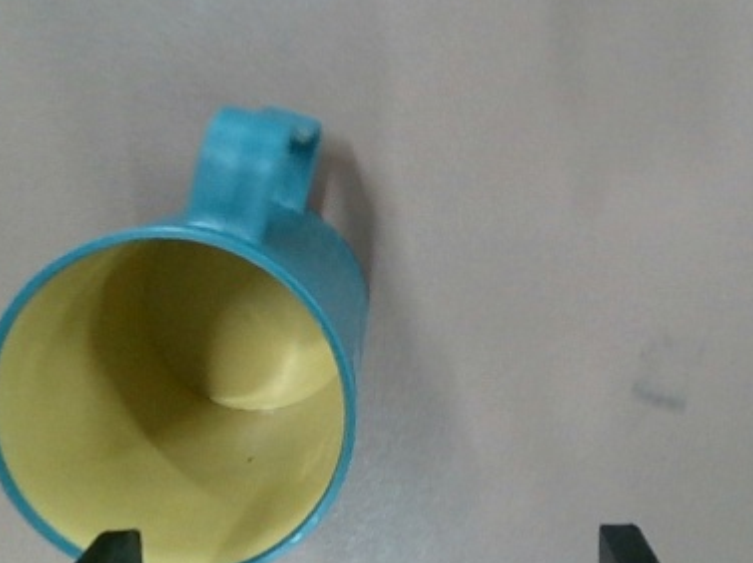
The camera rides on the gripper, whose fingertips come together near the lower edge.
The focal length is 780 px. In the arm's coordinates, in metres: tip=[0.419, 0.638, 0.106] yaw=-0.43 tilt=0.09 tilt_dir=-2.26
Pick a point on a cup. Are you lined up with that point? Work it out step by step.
Cup: pixel (176, 406)
Where the gripper would land: (394, 374)
Gap right in the picture ≈ -0.068 m
Gap up in the picture ≈ -0.003 m
Picture right, in the arm's axes = (cos(yaw), sin(yaw)) = (cos(-0.43), sin(-0.43)) = (0.909, -0.417)
Picture up, in the arm's axes = (-sin(yaw), cos(yaw)) = (0.417, 0.909)
Move = gap right * picture right + gap up * picture up = -0.068 * (0.909, -0.417) + (-0.003) * (0.417, 0.909) = (-0.063, 0.026) m
Goal = tip + move = (0.419, 0.638) + (-0.063, 0.026) = (0.356, 0.664) m
Length of the move = sqrt((-0.063)^2 + 0.026^2) = 0.068 m
Lined up (within 0.02 m)? 0.068 >= 0.02, so no
